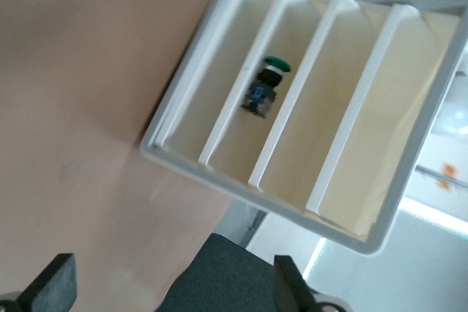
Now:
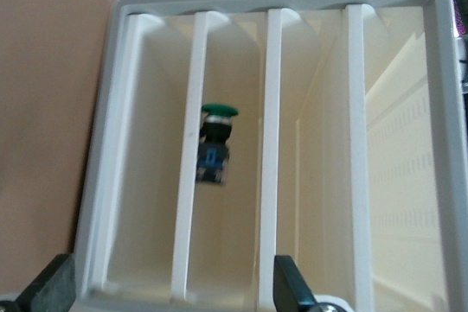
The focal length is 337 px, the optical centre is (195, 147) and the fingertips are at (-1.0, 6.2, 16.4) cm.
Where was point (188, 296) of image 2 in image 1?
[208, 166]
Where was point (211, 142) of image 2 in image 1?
[263, 83]
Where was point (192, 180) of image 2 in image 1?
[235, 99]
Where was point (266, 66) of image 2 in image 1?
[313, 37]
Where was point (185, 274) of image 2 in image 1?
[210, 154]
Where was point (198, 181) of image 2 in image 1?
[244, 107]
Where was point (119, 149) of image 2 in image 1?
[199, 67]
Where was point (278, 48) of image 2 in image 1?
[328, 25]
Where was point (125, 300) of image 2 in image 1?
[172, 156]
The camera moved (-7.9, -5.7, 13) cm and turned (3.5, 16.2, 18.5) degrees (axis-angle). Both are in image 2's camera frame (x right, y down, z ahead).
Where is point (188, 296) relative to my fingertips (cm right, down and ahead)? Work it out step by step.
In image 1: (208, 166)
Lens distortion: small
Corrected for the turn = (208, 166) rotated by (-3.5, -16.2, -18.5) degrees = (122, 198)
Shift in y = 198 - 296 = -98 px
Pixels from centre = 198 - 147 = 51 px
Depth = (focal length * move down - pixels from centre * move ahead) / shift = (337 * (-5.7) - 51 * 13) / (-98) = (-1920.9 - 663) / (-98) = -2583.9 / (-98) = 26.4 cm
Right of the camera ~ -0.6 cm
Down from the camera ~ 11.8 cm
From the fingertips = (right, down, depth) - fingertips = (-0.6, 11.8, 26.4) - (-1.0, 6.2, 16.4) = (0.4, 5.6, 10.0) cm
Would the fingertips close on that exact spot? no
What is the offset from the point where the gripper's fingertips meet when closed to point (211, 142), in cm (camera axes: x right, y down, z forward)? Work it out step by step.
In image 1: (263, 83)
Lens distortion: small
Corrected for the turn = (263, 83) rotated by (-3.5, -16.2, -18.5) degrees = (148, 102)
Shift in x = 148 - 211 = -63 px
Pixels from centre = 148 - 195 = -47 px
Depth = (focal length * move right - pixels from centre * move ahead) / shift = (337 * (-7.9) - (-47) * 13) / (-63) = (-2662.3 - (-611)) / (-63) = -2051.3 / (-63) = 32.6 cm
Right of the camera = (x - centre x) * depth / focal length = (211 - 195) * 32.6 / 337 = 1.5 cm
Down from the camera = (y - centre y) * depth / focal length = (142 - 147) * 32.6 / 337 = -0.5 cm
From the fingertips = (right, down, depth) - fingertips = (1.5, -0.5, 32.6) - (-1.0, 6.2, 16.4) = (2.5, -6.7, 16.2) cm
Would the fingertips close on that exact spot? no
